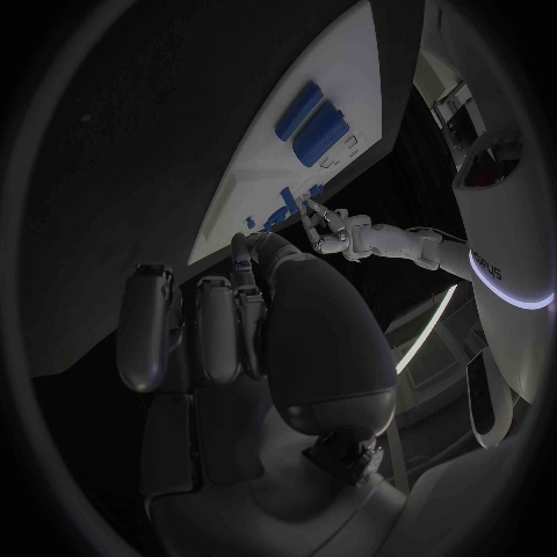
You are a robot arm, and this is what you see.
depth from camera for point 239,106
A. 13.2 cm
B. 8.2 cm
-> B. 8.2 cm
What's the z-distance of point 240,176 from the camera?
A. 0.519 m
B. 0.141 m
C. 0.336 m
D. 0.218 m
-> B. 0.141 m
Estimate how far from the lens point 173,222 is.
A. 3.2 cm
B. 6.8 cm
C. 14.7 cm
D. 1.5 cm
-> C. 14.7 cm
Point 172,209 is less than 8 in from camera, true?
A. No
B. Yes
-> B. Yes
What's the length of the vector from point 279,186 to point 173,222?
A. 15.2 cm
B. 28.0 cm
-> A. 15.2 cm
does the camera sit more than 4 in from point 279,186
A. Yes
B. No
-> A. Yes
